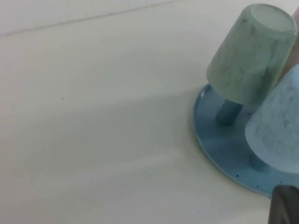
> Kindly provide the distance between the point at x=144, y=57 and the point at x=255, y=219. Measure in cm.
28.2 centimetres.
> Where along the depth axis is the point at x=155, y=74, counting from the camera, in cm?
53.7 centimetres.
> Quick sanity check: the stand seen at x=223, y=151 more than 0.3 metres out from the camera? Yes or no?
Yes.
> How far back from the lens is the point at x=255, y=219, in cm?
39.4 centimetres.
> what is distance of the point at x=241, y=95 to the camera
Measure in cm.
40.6 centimetres.
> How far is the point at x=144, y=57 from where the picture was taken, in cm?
56.0 centimetres.
